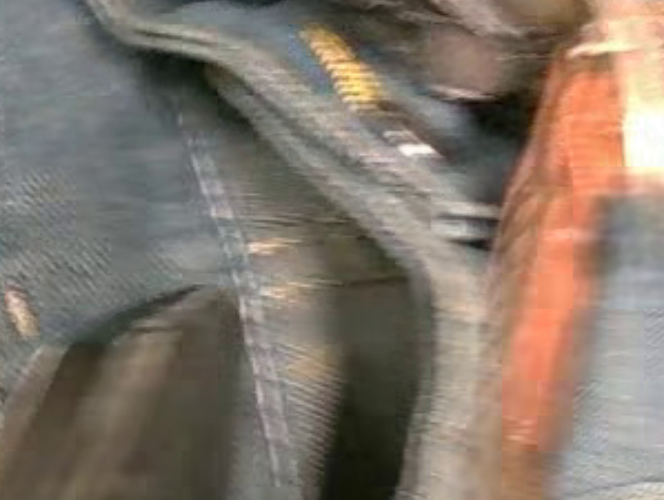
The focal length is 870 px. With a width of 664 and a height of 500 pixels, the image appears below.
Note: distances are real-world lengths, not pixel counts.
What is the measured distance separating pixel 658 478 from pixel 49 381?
89 millimetres

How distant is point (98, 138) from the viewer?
0.512 feet

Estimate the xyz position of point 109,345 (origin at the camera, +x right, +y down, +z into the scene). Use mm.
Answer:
(-19, 8, 78)

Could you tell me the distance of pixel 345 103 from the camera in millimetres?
133

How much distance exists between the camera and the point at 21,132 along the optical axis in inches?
6.16

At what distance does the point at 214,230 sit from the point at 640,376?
2.83 inches

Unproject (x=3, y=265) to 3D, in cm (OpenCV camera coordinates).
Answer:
(-5.3, 0.3, 14.7)

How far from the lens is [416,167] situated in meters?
0.126

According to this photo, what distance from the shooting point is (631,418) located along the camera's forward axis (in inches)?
4.99

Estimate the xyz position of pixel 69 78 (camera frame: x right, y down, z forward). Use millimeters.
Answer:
(-46, -30, 160)

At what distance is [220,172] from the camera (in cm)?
14.9

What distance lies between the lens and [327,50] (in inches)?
5.36

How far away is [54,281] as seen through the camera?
146 millimetres

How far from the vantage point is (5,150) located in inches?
6.11

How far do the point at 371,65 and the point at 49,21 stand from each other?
6.6 centimetres
